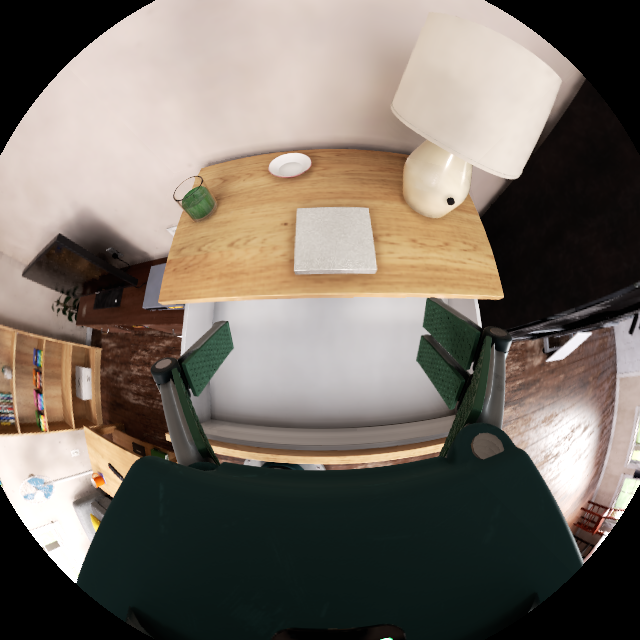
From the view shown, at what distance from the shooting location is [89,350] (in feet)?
4.186

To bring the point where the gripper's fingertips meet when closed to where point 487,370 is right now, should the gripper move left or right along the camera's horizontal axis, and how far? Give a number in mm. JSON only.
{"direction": "right", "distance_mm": 62}

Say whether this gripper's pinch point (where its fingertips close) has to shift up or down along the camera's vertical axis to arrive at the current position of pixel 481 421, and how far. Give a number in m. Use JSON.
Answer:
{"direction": "down", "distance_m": 0.022}

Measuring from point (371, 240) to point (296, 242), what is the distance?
0.143 m

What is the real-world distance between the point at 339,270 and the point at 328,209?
0.143 meters

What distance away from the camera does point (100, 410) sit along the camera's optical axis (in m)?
1.217

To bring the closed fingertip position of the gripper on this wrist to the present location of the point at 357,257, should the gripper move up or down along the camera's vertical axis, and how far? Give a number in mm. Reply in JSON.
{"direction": "up", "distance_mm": 125}

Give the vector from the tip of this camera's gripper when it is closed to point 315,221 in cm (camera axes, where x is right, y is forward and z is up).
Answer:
(-1.5, 22.5, 20.7)

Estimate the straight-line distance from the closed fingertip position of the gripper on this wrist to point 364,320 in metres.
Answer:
0.397

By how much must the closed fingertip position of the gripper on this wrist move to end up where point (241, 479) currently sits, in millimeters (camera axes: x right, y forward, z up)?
(-23, -138, -25)

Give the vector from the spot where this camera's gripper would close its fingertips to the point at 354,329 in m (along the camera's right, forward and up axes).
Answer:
(0.083, 0.378, -0.013)

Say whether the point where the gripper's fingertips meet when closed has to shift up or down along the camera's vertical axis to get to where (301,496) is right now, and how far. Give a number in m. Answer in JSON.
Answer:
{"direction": "down", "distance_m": 0.023}

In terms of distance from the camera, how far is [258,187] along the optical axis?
45.3 cm

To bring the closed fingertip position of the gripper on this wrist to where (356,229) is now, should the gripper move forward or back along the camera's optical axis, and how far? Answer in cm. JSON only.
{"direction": "forward", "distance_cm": 21.8}

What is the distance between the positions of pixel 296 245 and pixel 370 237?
0.468 feet

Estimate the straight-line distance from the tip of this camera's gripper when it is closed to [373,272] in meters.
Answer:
0.249

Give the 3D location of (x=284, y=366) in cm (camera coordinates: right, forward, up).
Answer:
(-9.0, 53.9, -11.9)

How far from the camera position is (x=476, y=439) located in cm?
4.0

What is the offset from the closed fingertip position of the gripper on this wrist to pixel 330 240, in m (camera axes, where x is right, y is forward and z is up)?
(0.014, 0.214, 0.161)

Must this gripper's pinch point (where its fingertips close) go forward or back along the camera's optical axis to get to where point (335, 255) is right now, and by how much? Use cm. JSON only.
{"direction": "forward", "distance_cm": 20.7}
